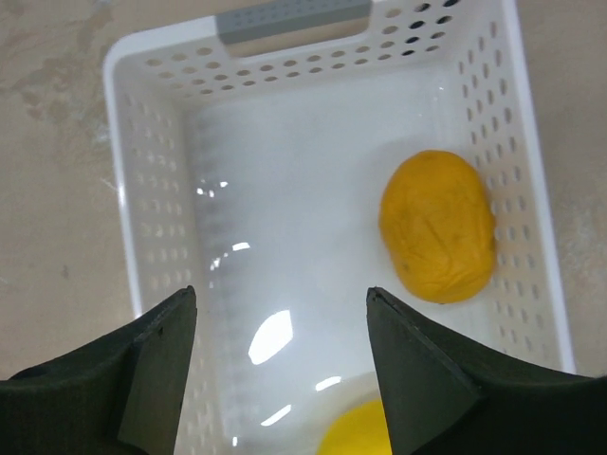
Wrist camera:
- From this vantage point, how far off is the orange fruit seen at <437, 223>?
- about 22.1 cm
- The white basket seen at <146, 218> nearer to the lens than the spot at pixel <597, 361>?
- yes
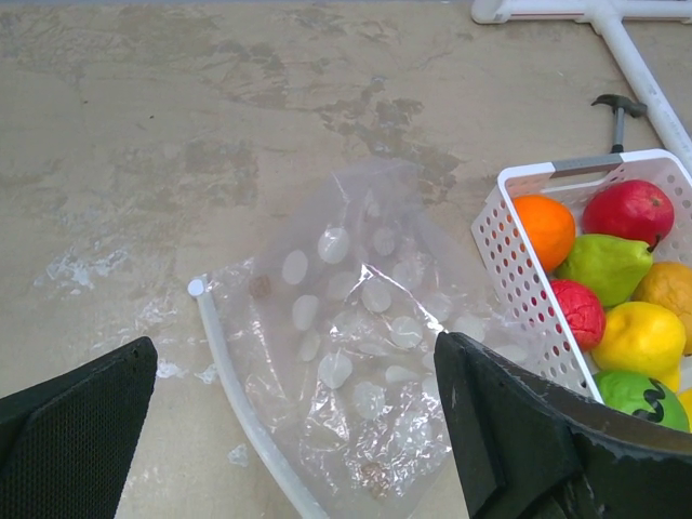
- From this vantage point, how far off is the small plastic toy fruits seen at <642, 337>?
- about 40.6 cm
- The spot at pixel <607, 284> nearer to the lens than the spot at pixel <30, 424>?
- no
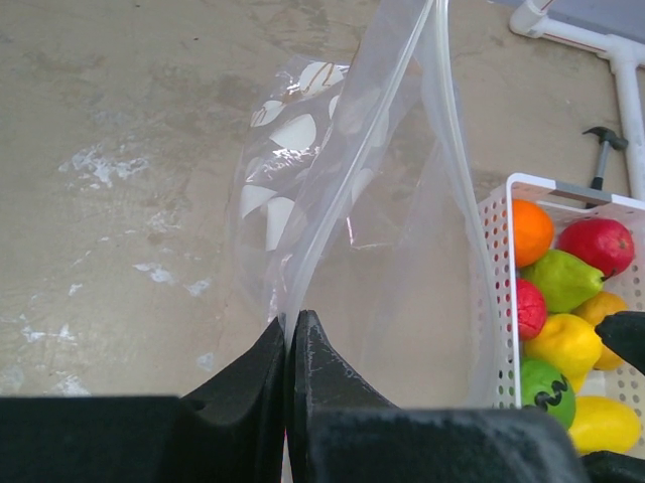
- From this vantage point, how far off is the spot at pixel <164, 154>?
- about 43.7 cm
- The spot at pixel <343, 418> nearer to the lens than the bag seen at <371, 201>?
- yes
